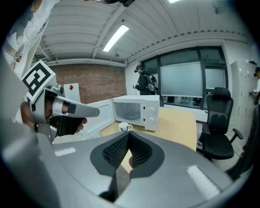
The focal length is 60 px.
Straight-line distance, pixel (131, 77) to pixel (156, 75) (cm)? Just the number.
140.9
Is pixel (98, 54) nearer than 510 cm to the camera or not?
yes
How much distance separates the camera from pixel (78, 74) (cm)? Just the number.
204.1
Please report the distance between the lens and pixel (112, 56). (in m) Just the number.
2.534
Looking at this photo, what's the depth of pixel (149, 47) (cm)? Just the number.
196.5
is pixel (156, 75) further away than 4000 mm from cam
no
